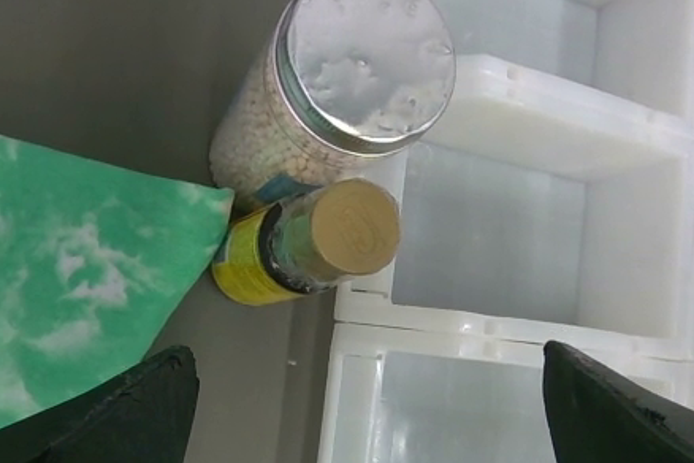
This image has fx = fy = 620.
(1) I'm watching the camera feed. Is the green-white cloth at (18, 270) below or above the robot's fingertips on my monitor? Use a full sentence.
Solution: The green-white cloth at (18, 270) appears above the robot's fingertips in the 2D image.
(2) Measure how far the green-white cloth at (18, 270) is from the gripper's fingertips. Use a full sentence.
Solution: Distance from the claw tips to the green-white cloth is estimated at 0.172 m.
